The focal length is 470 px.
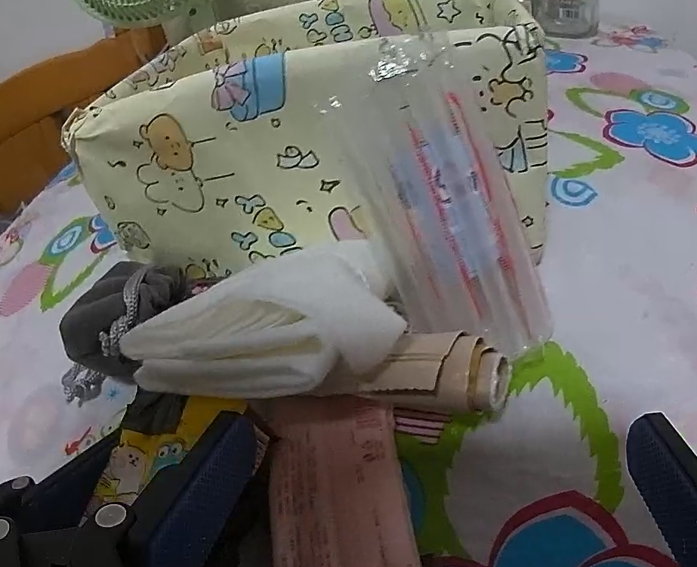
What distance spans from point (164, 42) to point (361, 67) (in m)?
0.69

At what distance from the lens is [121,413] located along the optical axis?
0.18 metres

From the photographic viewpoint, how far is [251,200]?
17.6 centimetres

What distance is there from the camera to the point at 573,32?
0.41 meters

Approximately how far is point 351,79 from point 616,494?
14.8cm

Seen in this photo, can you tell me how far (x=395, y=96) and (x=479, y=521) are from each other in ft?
0.41

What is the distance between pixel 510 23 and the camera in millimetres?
148

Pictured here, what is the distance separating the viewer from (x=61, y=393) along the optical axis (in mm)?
196

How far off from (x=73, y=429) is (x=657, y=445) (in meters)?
0.22

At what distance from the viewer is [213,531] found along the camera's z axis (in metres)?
0.09

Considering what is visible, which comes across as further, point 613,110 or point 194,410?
point 613,110

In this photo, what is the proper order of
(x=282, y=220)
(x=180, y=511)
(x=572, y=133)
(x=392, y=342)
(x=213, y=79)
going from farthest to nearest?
1. (x=572, y=133)
2. (x=282, y=220)
3. (x=213, y=79)
4. (x=392, y=342)
5. (x=180, y=511)

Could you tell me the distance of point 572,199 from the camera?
20.8 centimetres

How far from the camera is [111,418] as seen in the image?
0.18m

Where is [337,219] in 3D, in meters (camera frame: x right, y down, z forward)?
(-0.005, -0.024, 0.177)

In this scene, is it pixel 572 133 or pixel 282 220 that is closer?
pixel 282 220

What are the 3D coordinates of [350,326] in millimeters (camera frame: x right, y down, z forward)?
(0, 10, 112)

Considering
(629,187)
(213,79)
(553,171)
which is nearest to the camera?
(213,79)

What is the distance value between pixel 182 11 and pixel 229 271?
0.41 meters

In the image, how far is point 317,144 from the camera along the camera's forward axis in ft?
0.51

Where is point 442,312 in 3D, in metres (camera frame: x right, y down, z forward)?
(0.028, 0.009, 0.135)

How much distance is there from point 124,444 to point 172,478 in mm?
55
